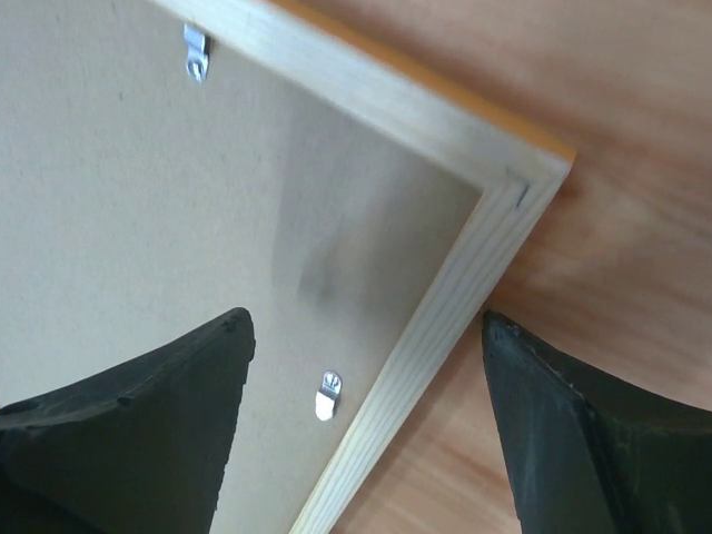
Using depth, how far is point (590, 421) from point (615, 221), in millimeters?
68mm.
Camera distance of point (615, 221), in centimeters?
11.8cm.
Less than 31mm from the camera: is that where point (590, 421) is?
No.
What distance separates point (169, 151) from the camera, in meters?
0.171m.
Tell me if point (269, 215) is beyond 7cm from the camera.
Yes.
